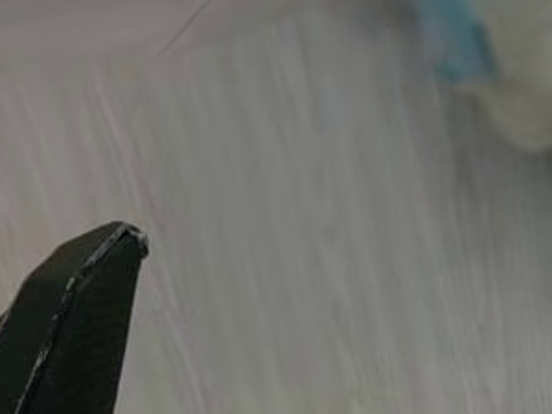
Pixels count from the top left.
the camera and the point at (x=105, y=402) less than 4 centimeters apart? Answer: No
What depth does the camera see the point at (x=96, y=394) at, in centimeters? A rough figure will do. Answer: 9 centimeters
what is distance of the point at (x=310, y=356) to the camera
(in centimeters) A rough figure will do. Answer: 71 centimeters
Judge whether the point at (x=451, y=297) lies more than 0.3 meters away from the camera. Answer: Yes
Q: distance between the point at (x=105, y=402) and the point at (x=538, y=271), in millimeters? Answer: 593 millimeters
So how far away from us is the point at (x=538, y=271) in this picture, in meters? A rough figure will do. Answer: 0.63 meters
